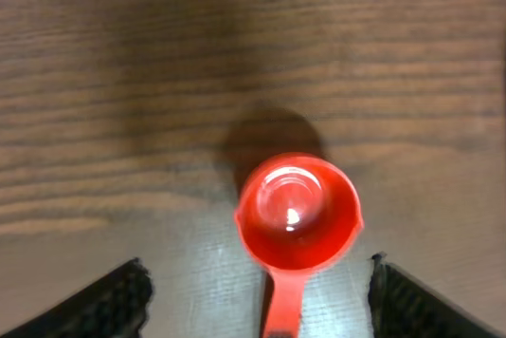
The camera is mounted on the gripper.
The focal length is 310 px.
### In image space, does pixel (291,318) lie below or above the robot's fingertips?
below

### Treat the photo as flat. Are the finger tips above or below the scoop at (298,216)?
below

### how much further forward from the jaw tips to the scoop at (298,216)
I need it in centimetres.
8 cm

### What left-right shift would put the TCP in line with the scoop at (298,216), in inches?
1 in right

